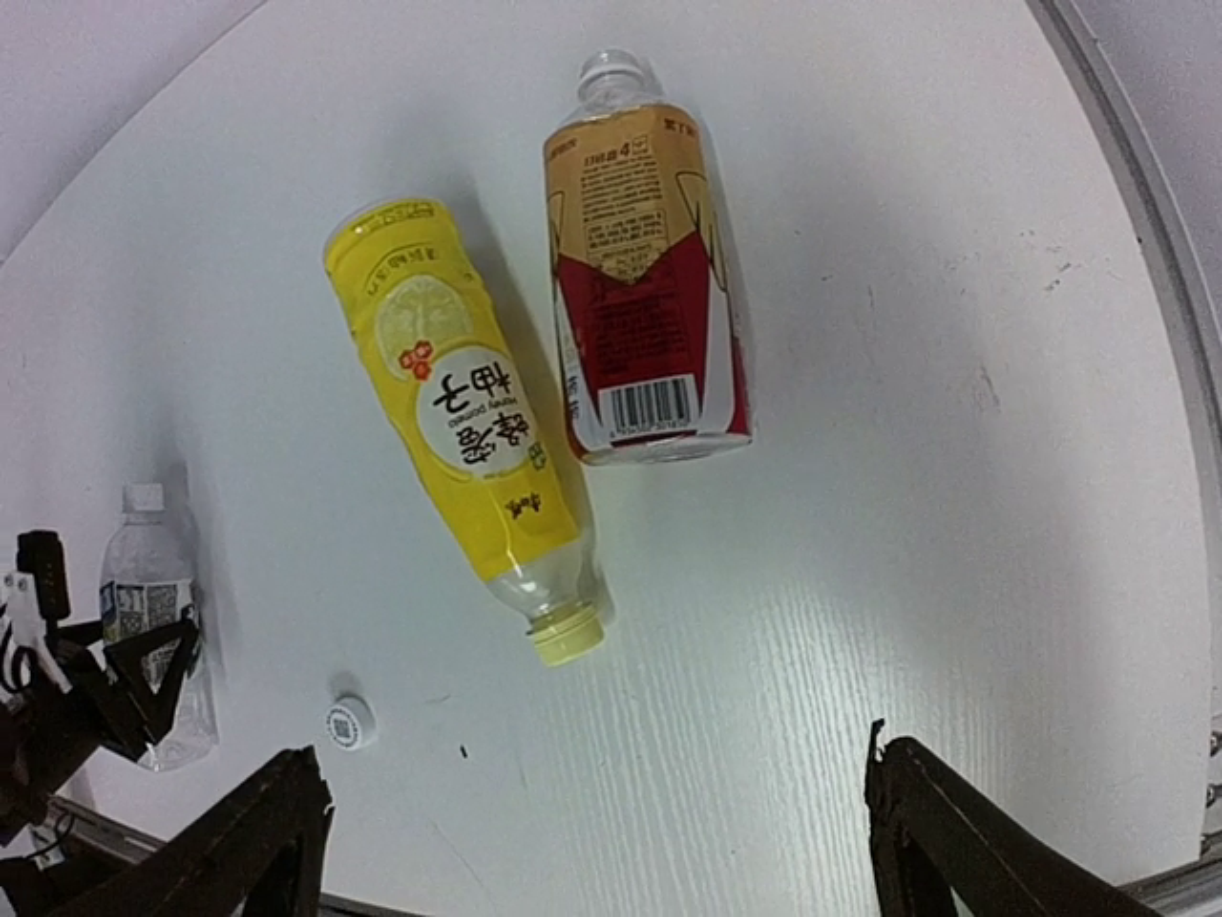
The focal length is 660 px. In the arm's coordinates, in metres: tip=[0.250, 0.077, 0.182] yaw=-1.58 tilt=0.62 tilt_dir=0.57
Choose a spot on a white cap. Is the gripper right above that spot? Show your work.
White cap: pixel (350, 717)
Spot straight below the gripper: (756, 599)
Gap right in the image ~ -0.220 m
Gap up in the image ~ -0.080 m
Image right, in the arm's axes = (cos(yaw), sin(yaw)) = (cos(-1.58), sin(-1.58)) = (-0.009, -1.000)
Image up, in the arm's axes = (-sin(yaw), cos(yaw)) = (1.000, -0.009)
Move = gap right * image right + gap up * image up = -0.220 * (-0.009, -1.000) + (-0.080) * (1.000, -0.009) = (-0.078, 0.221) m
Target = tip + move = (0.250, 0.077) + (-0.078, 0.221) = (0.172, 0.298) m
Length of the move = sqrt((-0.078)**2 + 0.221**2) = 0.234 m
Lined up (within 0.02 m)? 0.234 >= 0.02, so no
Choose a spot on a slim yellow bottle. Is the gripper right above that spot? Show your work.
Slim yellow bottle: pixel (417, 306)
Spot straight below the gripper: (756, 599)
Gap right in the image ~ -0.125 m
Gap up in the image ~ 0.125 m
Image right, in the arm's axes = (cos(yaw), sin(yaw)) = (cos(-1.58), sin(-1.58)) = (-0.009, -1.000)
Image up, in the arm's axes = (-sin(yaw), cos(yaw)) = (1.000, -0.009)
Move = gap right * image right + gap up * image up = -0.125 * (-0.009, -1.000) + 0.125 * (1.000, -0.009) = (0.126, 0.124) m
Target = tip + move = (0.250, 0.077) + (0.126, 0.124) = (0.376, 0.201) m
Length of the move = sqrt(0.126**2 + 0.124**2) = 0.177 m
Lined up (within 0.02 m)? 0.177 >= 0.02, so no
